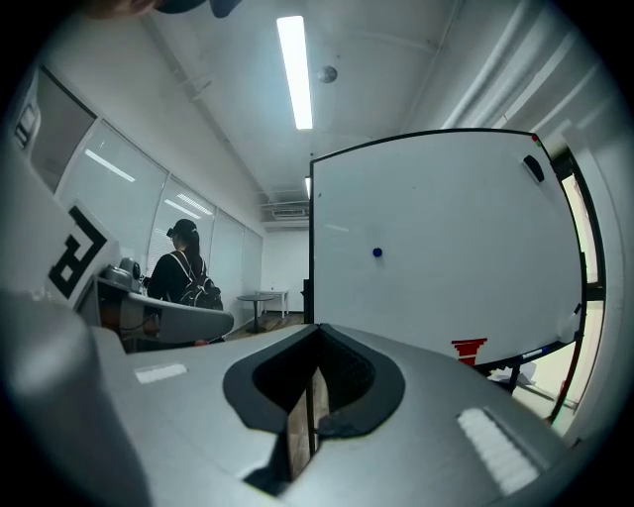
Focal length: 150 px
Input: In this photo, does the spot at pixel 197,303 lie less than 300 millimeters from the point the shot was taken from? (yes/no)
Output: No
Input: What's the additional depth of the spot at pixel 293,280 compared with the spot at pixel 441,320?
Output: ~3747 millimeters
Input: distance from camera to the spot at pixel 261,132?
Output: ~1959 millimeters
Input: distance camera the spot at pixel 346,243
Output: ~542 millimeters
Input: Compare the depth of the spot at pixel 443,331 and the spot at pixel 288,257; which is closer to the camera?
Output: The spot at pixel 443,331
